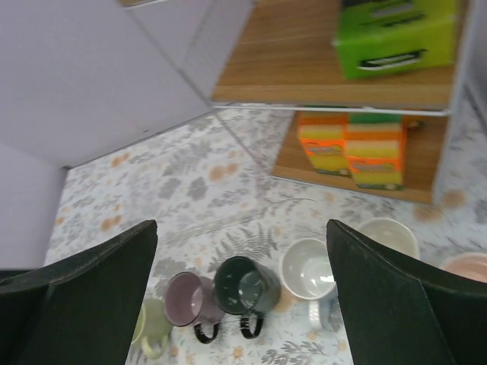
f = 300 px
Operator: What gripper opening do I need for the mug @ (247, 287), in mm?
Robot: about 106 millimetres
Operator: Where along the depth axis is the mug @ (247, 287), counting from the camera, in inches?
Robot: about 21.4 inches
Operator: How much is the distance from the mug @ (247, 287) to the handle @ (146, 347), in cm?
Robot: about 20.4 centimetres
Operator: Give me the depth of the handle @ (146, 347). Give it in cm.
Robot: about 51.6 centimetres
